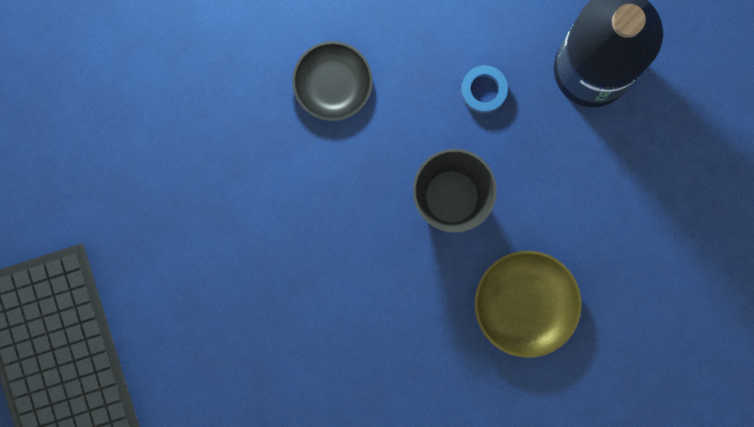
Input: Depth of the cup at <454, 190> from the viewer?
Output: ~2.10 m
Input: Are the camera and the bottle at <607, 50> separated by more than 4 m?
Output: no
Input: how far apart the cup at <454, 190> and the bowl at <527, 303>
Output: ~0.15 m
